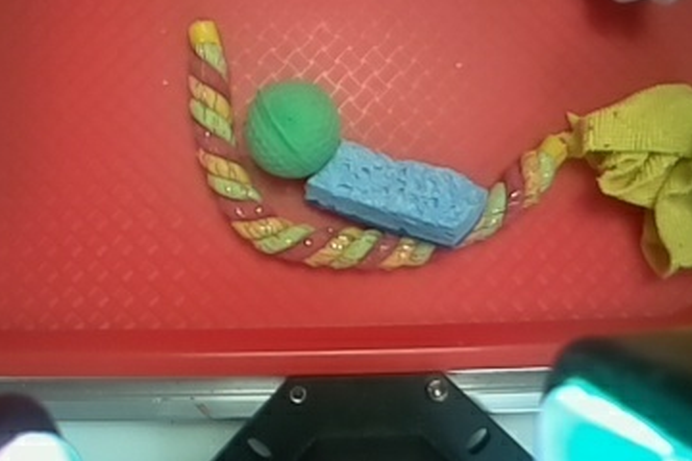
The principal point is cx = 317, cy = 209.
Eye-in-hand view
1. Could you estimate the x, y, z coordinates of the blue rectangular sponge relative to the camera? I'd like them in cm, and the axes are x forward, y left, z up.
(26.3, -3.3, 0.4)
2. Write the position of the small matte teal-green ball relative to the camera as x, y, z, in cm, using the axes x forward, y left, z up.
(26.1, 1.0, 3.3)
